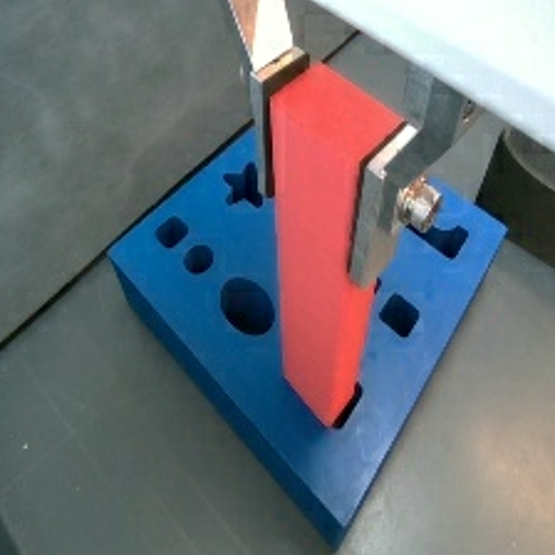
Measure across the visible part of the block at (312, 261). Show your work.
True span ≈ 14.5 cm
Edge pixels: (293, 386), (341, 78)
Span in pixels = √((341 − 293)² + (386 − 78)²) = 312 px
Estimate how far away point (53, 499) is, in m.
0.265
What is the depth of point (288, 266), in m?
0.177
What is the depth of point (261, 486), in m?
0.271
